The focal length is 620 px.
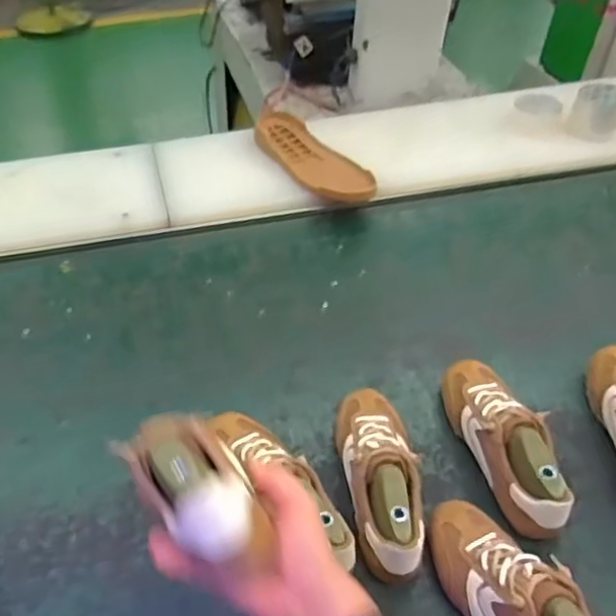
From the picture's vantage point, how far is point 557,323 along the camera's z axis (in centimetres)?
99.8

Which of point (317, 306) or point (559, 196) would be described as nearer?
point (317, 306)

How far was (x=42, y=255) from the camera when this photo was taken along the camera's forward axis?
39.04 inches

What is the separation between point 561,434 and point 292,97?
935mm

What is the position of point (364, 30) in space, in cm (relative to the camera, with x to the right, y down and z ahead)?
(9.7, -51.1, 126.3)

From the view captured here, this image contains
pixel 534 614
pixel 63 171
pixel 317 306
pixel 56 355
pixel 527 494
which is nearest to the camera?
pixel 534 614

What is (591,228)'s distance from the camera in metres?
1.15

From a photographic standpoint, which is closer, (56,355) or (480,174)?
(56,355)

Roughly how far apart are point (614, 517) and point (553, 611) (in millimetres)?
207

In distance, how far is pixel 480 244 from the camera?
43.70 inches

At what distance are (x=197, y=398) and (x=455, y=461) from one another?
13.11 inches

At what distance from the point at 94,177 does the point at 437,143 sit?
59.1 centimetres

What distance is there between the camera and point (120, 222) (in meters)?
1.03

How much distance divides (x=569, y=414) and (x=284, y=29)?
97.6 centimetres

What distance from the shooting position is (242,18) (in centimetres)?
183.3

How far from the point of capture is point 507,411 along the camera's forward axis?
72.7 cm

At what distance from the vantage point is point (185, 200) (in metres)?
1.06

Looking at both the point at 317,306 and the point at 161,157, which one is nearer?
the point at 317,306

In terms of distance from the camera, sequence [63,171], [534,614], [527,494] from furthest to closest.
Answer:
[63,171] > [527,494] > [534,614]

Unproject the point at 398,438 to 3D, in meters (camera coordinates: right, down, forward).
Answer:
(0.102, 0.150, 0.719)

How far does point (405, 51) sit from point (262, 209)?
1.516 ft

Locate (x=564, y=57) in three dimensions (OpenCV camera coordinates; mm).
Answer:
(621, -607, 1729)

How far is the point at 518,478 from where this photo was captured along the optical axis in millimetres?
678
